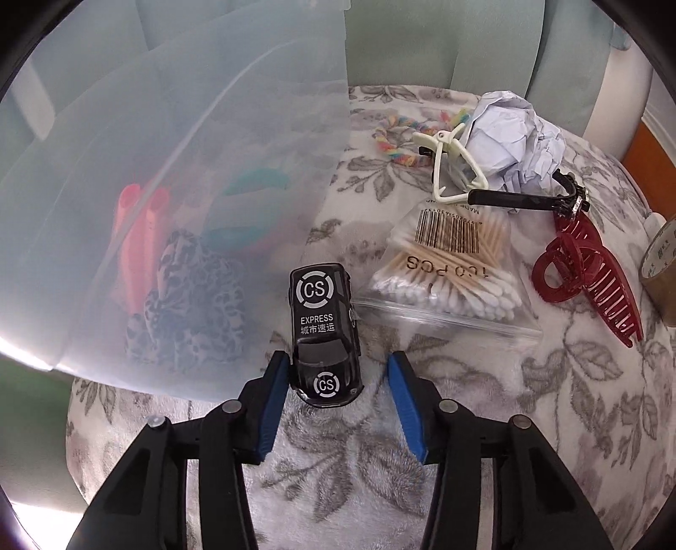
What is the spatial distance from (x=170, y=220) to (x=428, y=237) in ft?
0.411

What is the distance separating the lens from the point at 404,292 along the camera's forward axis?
127 mm

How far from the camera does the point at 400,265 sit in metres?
0.131

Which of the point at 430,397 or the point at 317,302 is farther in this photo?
the point at 317,302

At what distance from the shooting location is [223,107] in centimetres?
7.9

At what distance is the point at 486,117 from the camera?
0.120 m

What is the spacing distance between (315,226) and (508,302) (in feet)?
0.460

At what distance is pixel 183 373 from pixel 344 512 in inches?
4.19

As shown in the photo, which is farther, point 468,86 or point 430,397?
point 468,86

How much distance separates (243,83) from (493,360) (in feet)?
0.623

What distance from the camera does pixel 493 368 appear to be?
121 mm

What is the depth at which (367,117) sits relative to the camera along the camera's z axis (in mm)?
267

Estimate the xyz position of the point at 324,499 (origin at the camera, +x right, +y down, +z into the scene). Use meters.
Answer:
(-0.007, 0.108, 0.102)

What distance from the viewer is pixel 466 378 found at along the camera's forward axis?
0.402 ft

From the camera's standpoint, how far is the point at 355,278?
163 mm

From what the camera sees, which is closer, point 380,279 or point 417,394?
point 417,394

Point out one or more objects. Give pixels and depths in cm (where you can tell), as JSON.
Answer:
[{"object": "translucent plastic container", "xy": [178, 203], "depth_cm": 7.8}, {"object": "cream clip", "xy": [452, 160]}, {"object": "rainbow hair tie", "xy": [393, 135]}, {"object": "leopard scrunchie", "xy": [194, 304], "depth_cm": 10.1}, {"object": "black toy van", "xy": [323, 334], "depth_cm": 11.6}, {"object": "black hair clip", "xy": [532, 199]}]

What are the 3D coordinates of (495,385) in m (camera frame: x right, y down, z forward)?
(0.087, 0.053, 0.116)
